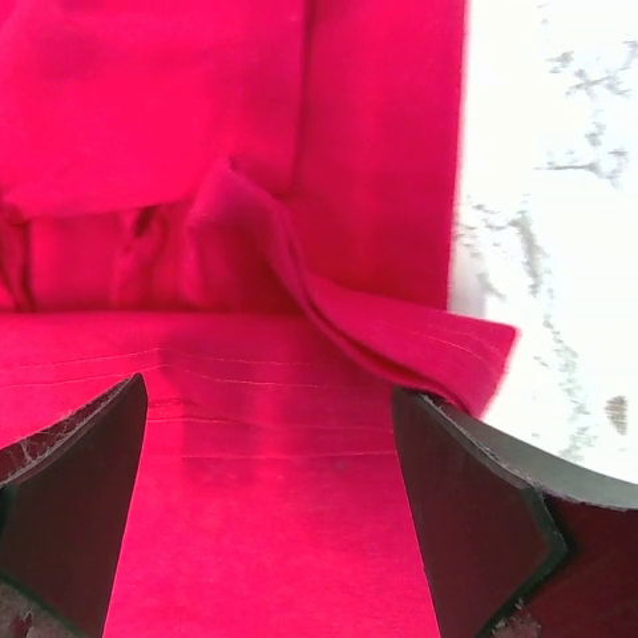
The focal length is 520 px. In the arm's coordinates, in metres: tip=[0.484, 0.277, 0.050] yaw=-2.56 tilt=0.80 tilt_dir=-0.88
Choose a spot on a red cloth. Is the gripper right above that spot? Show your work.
Red cloth: pixel (192, 193)
Going straight down, the gripper lands at: (271, 386)
Offset right in the image ≈ -0.023 m
Offset up in the image ≈ 0.058 m
Image right, in the arm's axes = (cos(yaw), sin(yaw)) = (cos(-2.56), sin(-2.56)) = (-0.836, -0.549)
Image up, in the arm's axes = (-sin(yaw), cos(yaw)) = (0.549, -0.836)
Move = offset right × image right + offset up × image up = -0.023 × (-0.836, -0.549) + 0.058 × (0.549, -0.836) = (0.051, -0.036) m
New position = tip + move = (0.484, 0.277) + (0.051, -0.036) = (0.535, 0.241) m
Length of the move = √(0.051² + (-0.036)²) = 0.062 m
Lined up (within 0.02 m)? 0.062 ≥ 0.02, so no
